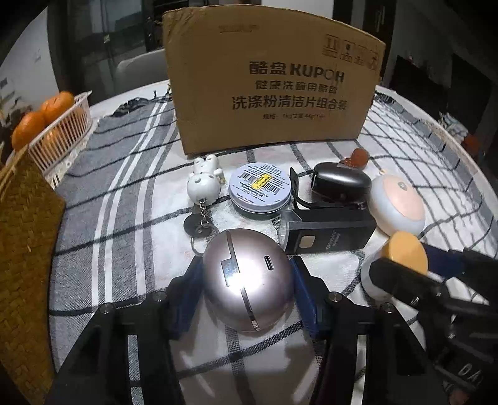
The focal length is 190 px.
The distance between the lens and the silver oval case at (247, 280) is 9 cm.
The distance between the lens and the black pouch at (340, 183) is 13 cm.
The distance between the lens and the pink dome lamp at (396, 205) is 12 cm.
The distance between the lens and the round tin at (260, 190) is 14 cm.
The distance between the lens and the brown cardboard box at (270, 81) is 14 cm.
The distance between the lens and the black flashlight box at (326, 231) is 11 cm.
